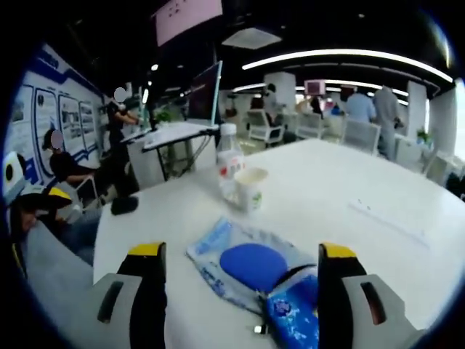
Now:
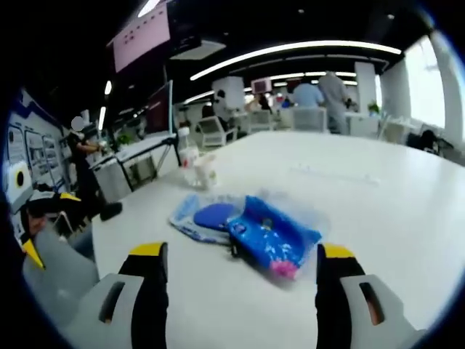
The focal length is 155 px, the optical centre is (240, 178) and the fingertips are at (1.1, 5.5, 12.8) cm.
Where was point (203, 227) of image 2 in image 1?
[232, 277]
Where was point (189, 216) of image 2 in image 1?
[216, 253]
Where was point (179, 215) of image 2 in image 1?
[202, 247]
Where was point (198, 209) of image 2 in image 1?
[229, 247]
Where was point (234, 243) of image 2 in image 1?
[268, 322]
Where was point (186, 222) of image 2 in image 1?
[209, 262]
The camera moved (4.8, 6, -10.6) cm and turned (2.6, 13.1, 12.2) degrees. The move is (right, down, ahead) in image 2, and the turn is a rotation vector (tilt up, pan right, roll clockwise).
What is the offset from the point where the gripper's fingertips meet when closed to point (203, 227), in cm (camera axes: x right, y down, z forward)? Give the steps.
Match in image 1: (232, 277)
Lens distortion: too large to triangulate
Estimated depth ≈ 28.6 cm
Right of the camera ≈ -7.1 cm
Down from the camera ≈ 9.6 cm
From the fingertips = (right, down, depth) - fingertips = (-7.1, 9.6, 28.6) - (1.1, 5.5, 12.8) = (-8.2, 4.1, 15.8) cm
Would the fingertips close on that exact spot? no
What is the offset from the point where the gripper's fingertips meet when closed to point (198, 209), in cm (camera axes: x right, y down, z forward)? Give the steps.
Match in image 1: (229, 247)
Lens distortion: small
Without the rotation = (229, 247) rotated by (-2.6, -13.1, -12.2) degrees = (209, 263)
Parallax in y = 263 - 209 = 54 px
Pixels from centre = 263 - 178 = 85 px
Depth = (focal length * move down - pixels from centre * move ahead) / parallax = (155 * 6 - 85 * (-10.6)) / 54 = (930 - (-901)) / 54 = 1831 / 54 = 33.9 cm
Right of the camera ≈ -9.4 cm
Down from the camera ≈ 7.2 cm
From the fingertips = (right, down, depth) - fingertips = (-9.4, 7.2, 33.9) - (1.1, 5.5, 12.8) = (-10.5, 1.7, 21.1) cm
Would the fingertips close on that exact spot? no
